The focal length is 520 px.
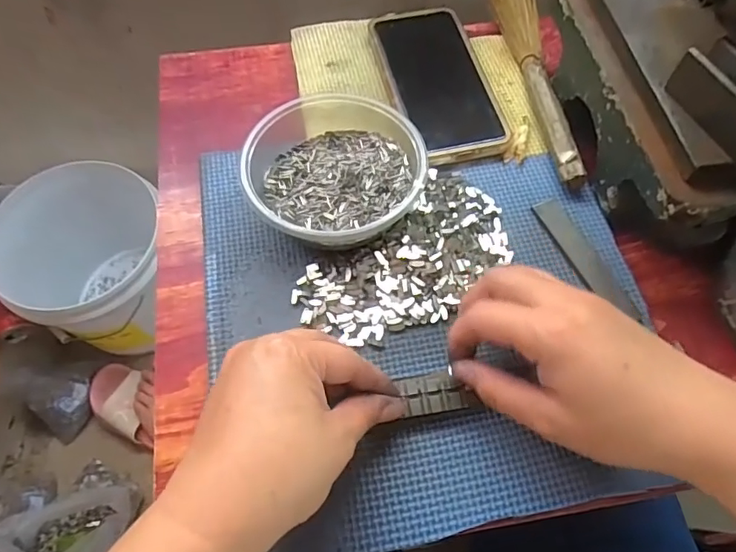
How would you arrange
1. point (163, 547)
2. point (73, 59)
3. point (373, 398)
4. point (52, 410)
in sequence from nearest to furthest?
1. point (163, 547)
2. point (373, 398)
3. point (73, 59)
4. point (52, 410)

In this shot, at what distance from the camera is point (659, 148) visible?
308 mm

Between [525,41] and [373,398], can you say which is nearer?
[373,398]

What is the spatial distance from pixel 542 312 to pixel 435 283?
0.327 ft

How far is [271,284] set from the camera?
339mm

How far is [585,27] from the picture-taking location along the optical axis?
0.362m

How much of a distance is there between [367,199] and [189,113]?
19.1cm

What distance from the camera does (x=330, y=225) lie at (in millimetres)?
330

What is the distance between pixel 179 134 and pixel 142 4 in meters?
0.337

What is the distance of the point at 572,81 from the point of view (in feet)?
1.252

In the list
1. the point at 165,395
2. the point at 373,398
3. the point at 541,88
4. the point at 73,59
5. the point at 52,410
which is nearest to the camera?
the point at 373,398

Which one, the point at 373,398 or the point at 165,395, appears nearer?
the point at 373,398

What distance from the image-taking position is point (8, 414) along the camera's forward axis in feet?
2.894

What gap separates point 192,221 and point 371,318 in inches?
6.05

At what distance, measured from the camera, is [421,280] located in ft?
1.085

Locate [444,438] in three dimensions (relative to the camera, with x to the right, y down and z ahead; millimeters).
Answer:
(43, 91, 295)

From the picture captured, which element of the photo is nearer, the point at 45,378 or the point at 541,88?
the point at 541,88

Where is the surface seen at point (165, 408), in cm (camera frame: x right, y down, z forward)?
(-12.0, 7.9, 31.1)

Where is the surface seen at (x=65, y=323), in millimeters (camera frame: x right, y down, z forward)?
(-490, 76, 850)

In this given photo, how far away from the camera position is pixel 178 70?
0.446 m

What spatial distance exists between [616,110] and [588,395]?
0.199 metres

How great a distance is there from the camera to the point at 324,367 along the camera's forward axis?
0.792ft

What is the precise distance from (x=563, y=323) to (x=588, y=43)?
8.90 inches
